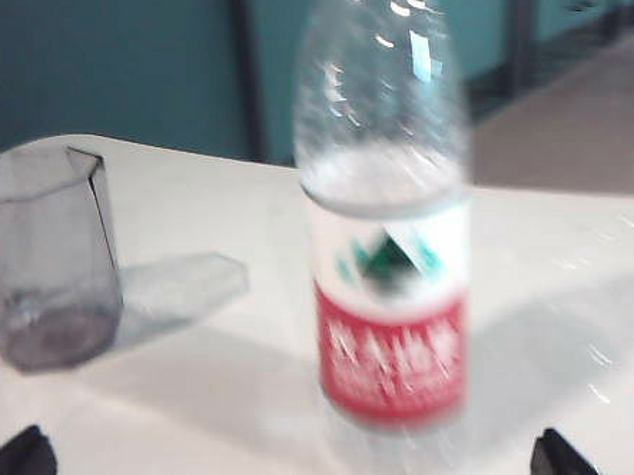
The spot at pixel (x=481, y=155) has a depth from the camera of 2.660 m.
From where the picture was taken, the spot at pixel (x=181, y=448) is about 0.312 m away.
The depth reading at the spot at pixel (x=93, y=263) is 0.355 m.
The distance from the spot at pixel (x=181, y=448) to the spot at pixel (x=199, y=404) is 0.030 m.
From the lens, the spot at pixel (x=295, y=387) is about 0.344 m away.
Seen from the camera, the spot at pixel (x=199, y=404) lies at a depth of 0.338 m.
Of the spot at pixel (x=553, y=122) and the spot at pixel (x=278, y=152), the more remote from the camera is the spot at pixel (x=553, y=122).
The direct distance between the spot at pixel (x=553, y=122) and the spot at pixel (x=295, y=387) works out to 2.878 m.
